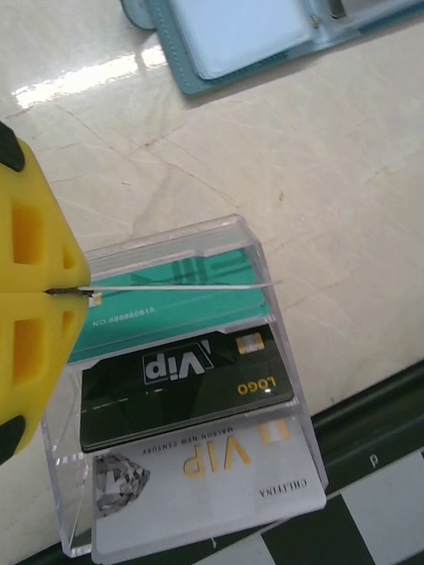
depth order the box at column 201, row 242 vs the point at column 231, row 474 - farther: the box at column 201, row 242
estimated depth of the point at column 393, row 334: 210mm
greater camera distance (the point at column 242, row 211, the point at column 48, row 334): the point at column 242, row 211
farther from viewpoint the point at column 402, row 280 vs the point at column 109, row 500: the point at column 402, row 280
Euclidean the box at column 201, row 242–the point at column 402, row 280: 114mm
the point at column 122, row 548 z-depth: 139mm
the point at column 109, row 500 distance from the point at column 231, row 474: 48mm
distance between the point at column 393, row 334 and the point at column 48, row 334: 190mm
